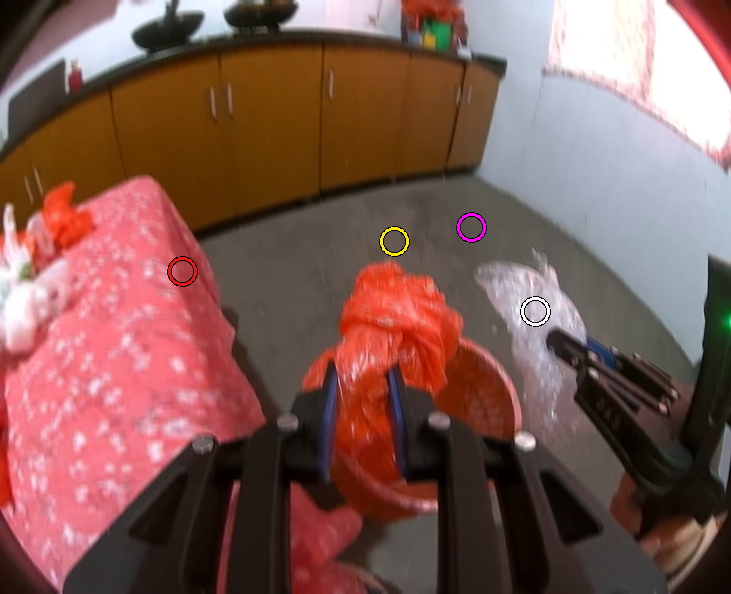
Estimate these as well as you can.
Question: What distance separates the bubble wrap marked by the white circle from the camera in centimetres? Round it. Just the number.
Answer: 19

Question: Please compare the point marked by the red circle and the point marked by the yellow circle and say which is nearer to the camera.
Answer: point marked by the red circle

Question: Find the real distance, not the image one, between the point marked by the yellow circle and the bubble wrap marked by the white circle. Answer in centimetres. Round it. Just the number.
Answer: 92

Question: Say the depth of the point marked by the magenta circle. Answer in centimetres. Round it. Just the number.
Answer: 121

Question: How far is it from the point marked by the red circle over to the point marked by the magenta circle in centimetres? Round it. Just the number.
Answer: 121

